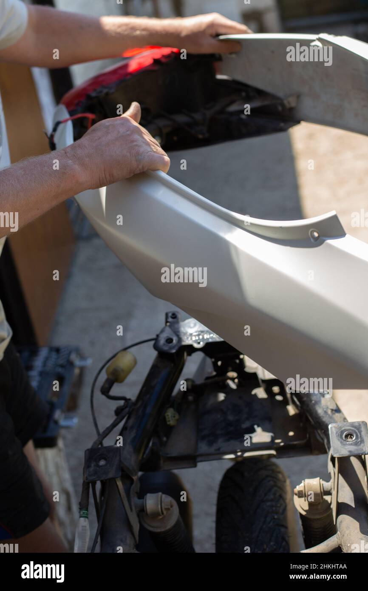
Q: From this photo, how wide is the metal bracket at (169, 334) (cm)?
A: around 4.0cm
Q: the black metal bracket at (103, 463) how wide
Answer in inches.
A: around 2.6in
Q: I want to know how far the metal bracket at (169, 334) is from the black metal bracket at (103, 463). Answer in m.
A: around 0.338m
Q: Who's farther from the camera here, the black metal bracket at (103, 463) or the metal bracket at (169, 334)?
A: the metal bracket
